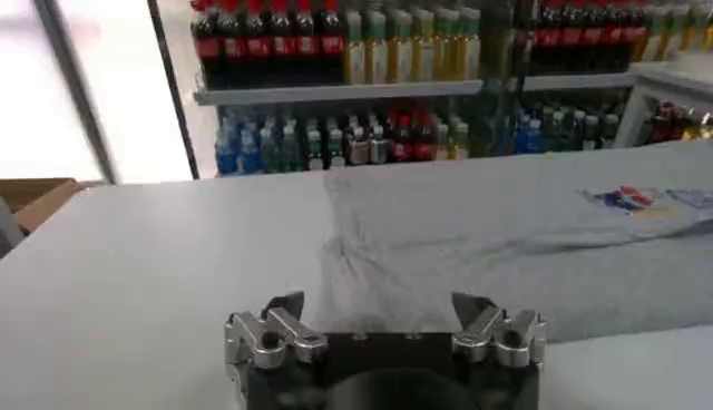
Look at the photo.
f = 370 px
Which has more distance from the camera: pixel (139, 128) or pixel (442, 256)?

pixel (139, 128)

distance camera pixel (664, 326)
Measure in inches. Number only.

9.3

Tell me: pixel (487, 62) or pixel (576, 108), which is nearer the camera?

pixel (487, 62)

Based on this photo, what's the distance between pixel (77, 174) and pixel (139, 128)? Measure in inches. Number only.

16.8

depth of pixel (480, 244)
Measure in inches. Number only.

12.4

